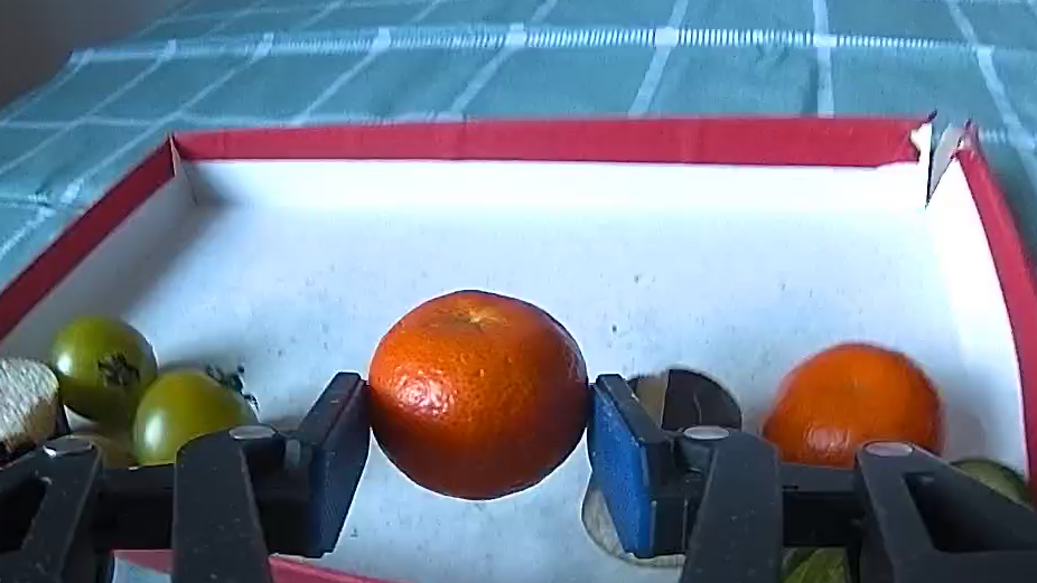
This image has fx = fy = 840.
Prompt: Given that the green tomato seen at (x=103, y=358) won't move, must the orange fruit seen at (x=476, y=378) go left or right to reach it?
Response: left

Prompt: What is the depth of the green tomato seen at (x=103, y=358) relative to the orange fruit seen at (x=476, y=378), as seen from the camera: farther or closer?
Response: farther

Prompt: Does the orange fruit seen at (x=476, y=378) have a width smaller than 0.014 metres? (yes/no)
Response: no

